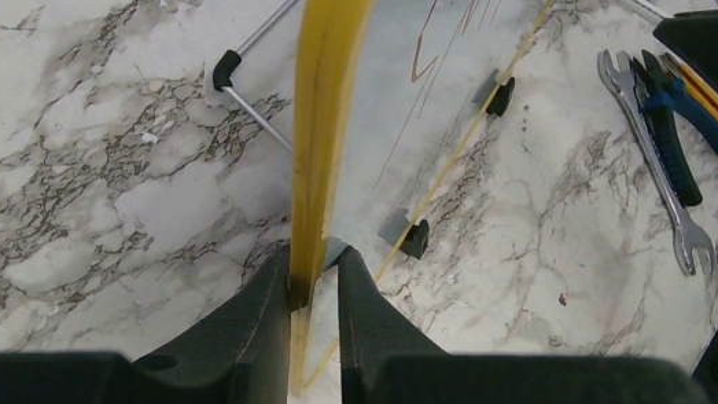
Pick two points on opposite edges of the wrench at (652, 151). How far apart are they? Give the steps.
Actual size: about 18.3 cm
Edge pixels: (617, 67), (693, 249)
Size in the image = sqrt((693 - 617)^2 + (249 - 67)^2) = 197 px
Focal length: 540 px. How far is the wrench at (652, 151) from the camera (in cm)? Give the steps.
Depth = focal length * actual size / size in the image = 540 * 18.3 / 197 = 50.2 cm
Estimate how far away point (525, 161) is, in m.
0.427
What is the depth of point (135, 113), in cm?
30.2
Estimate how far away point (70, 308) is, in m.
0.266
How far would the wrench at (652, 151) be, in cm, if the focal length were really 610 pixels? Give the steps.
Depth = focal length * actual size / size in the image = 610 * 18.3 / 197 = 56.7 cm
